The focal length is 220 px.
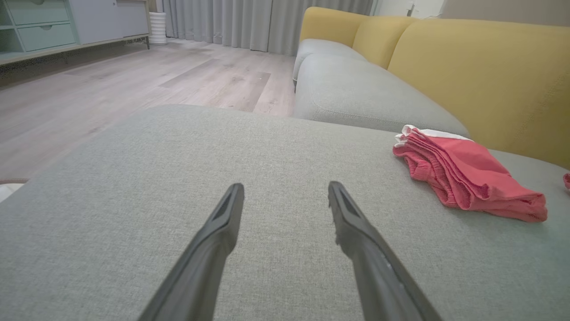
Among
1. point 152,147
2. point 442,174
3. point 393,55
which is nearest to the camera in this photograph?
point 442,174

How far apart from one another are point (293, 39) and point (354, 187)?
3.763 m

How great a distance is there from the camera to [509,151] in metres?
0.639

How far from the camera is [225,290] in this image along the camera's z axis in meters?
0.175

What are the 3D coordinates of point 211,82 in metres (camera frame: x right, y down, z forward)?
(-0.616, -0.738, 1.809)

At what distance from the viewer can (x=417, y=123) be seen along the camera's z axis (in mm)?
672

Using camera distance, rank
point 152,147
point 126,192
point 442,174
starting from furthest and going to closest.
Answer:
point 152,147, point 442,174, point 126,192

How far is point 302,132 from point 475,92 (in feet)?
2.532

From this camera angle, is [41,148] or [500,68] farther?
[41,148]

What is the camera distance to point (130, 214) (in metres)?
0.216

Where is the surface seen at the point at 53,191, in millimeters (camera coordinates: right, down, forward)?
(-263, 24, 234)

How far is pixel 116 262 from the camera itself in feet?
0.590

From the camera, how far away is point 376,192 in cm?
28.1

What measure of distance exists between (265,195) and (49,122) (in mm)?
1391

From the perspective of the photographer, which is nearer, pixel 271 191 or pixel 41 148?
pixel 271 191

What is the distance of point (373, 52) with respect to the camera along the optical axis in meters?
1.777

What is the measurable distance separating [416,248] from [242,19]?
13.028 feet

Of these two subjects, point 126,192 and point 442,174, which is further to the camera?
point 442,174

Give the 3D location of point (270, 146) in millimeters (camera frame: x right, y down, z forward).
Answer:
(-23, -37, 343)

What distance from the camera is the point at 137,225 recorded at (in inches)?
8.18

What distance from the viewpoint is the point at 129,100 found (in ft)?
4.340

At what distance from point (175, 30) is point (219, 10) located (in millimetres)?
804

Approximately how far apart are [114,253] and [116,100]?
1.516 m
